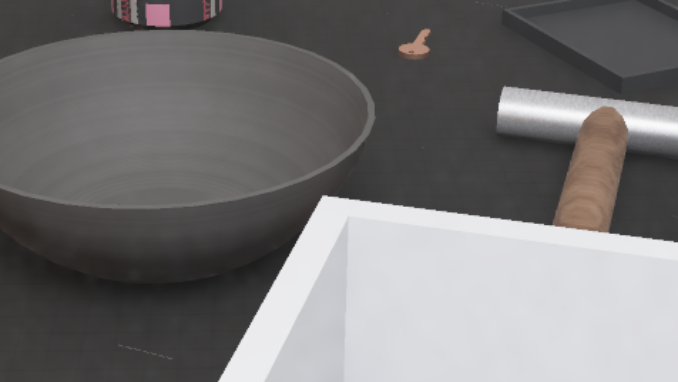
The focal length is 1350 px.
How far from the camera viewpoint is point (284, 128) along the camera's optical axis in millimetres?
658

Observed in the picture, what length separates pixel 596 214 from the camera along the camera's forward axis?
59.9cm

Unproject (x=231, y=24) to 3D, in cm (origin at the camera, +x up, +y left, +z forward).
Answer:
(10.7, 6.9, 87.2)

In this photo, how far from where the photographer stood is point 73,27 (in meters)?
0.862

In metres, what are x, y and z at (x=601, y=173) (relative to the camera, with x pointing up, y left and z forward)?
(0.008, -0.122, 0.634)

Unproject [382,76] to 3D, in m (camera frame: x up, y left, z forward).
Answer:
(0.067, -0.025, 0.799)

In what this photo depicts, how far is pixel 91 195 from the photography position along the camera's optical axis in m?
0.644

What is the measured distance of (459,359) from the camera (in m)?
0.401

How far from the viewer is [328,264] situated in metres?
0.369

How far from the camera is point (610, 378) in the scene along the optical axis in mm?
392

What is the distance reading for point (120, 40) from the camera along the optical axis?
67.2cm

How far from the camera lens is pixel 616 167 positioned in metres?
0.650
